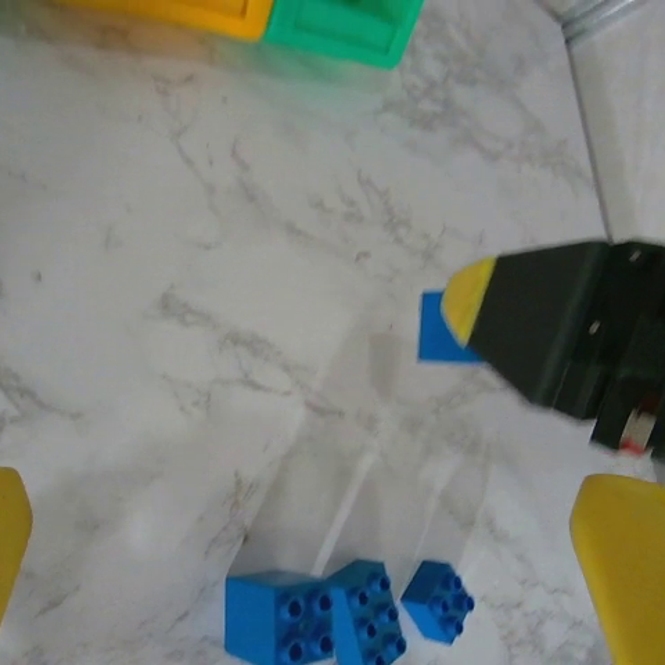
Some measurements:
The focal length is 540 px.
| sideways offset of the blue lego located at (437, 601) from fingertips | 76mm to the right. |
| claw tip to the blue brick located at (369, 637) distance | 209mm. |
| the orange-yellow bin located at (243, 20) lateral position vs fingertips | 33mm to the left. |
| remaining stroke from the gripper tips to the orange-yellow bin located at (243, 20) | 261mm. |
| the blue lego located at (437, 601) forward separation from the jaw tips along the gripper's pointing direction | 118mm. |
